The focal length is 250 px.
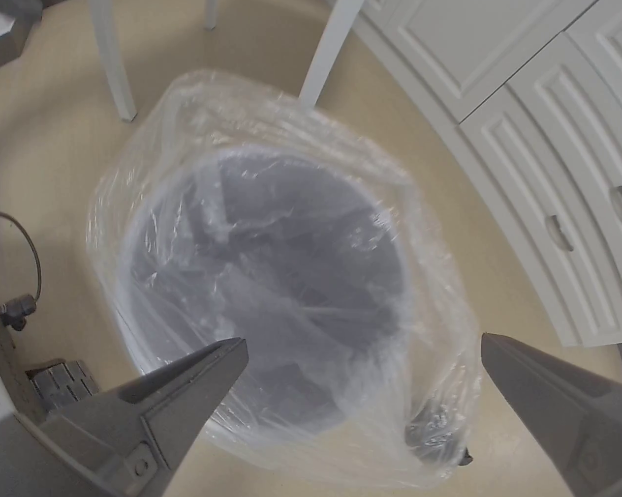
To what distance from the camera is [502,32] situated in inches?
13.40

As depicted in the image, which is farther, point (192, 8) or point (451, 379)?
point (192, 8)

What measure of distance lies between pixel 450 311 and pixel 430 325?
0.067 meters

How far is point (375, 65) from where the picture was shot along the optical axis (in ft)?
2.221

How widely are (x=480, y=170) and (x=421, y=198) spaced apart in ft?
0.781

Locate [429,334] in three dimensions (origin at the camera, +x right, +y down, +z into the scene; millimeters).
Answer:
(228, 176, 464)

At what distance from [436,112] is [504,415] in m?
0.841

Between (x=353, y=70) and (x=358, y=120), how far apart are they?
21.3cm

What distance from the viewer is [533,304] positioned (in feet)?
1.874

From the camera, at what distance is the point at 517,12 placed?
0.933 feet

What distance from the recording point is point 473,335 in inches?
19.23

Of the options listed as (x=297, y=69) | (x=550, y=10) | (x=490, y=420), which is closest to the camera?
(x=550, y=10)

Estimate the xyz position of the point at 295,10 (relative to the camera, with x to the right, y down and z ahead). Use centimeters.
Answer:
(-9.3, -80.4, 65.8)

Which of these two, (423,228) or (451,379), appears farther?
(423,228)

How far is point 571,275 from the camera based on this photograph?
460 millimetres

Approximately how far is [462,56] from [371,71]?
0.958 ft

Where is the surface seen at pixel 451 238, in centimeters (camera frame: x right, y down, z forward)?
(33.3, -1.7, 55.0)

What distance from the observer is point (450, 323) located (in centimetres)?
48.2

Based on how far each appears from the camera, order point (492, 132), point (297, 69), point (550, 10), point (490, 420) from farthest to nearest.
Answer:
1. point (297, 69)
2. point (492, 132)
3. point (490, 420)
4. point (550, 10)

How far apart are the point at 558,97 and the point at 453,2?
356mm

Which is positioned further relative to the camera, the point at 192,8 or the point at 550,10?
the point at 192,8

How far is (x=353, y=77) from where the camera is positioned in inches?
24.59

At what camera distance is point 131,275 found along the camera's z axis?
0.527ft
